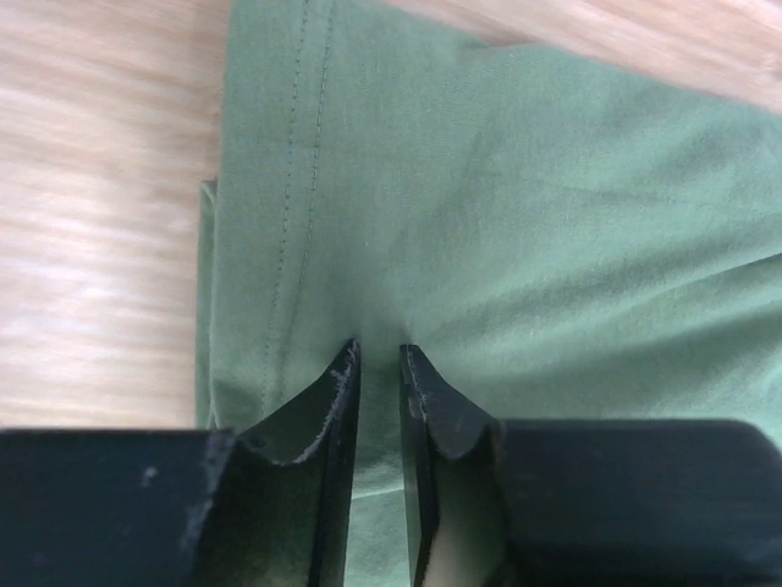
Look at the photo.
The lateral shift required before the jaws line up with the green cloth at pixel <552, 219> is 5 cm right.
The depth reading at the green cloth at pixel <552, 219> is 15 cm.
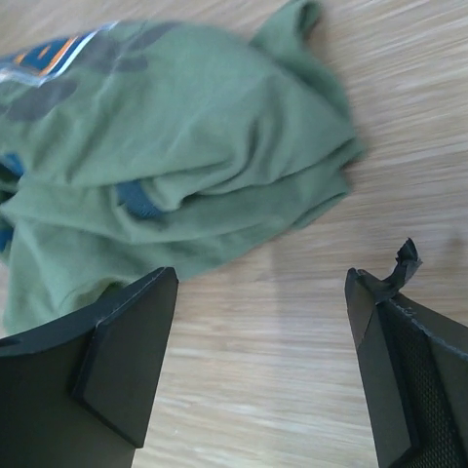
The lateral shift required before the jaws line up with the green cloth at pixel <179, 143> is 4 cm left.
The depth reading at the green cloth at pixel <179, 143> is 17 cm.
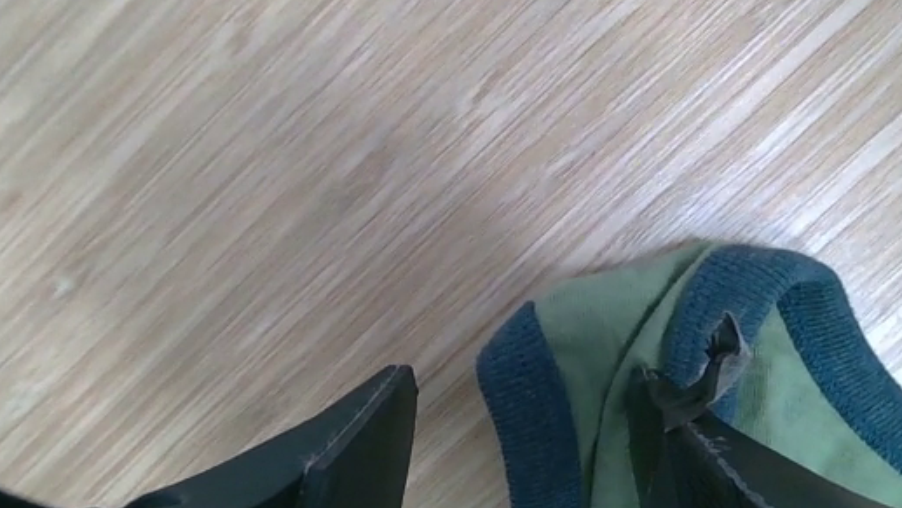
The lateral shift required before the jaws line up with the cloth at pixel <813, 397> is 7 cm right.
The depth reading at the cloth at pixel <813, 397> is 15 cm.
